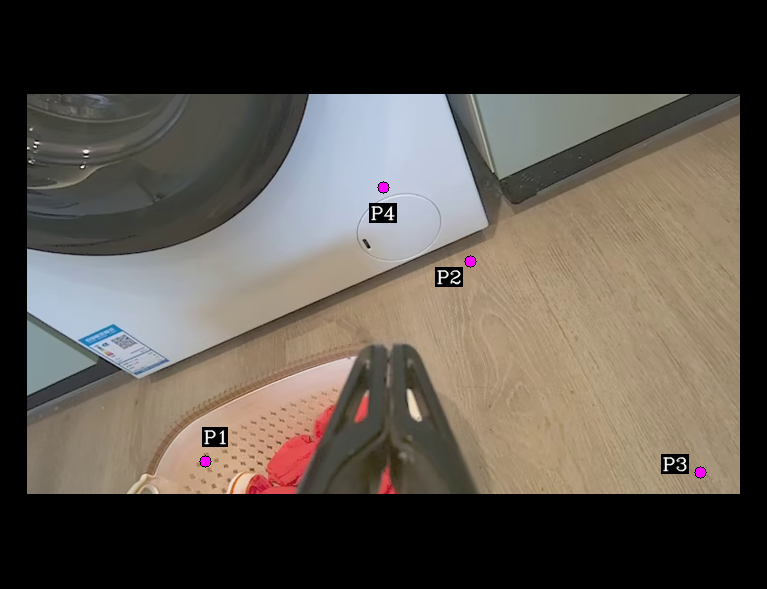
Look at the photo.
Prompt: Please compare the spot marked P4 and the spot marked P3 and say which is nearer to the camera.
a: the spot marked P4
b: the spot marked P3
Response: b: the spot marked P3

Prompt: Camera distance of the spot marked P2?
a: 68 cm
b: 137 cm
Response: a: 68 cm

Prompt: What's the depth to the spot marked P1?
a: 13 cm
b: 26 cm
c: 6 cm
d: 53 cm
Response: d: 53 cm

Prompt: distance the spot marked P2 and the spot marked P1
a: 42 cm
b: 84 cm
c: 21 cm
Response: a: 42 cm

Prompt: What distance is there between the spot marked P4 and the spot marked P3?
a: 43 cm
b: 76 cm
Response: a: 43 cm

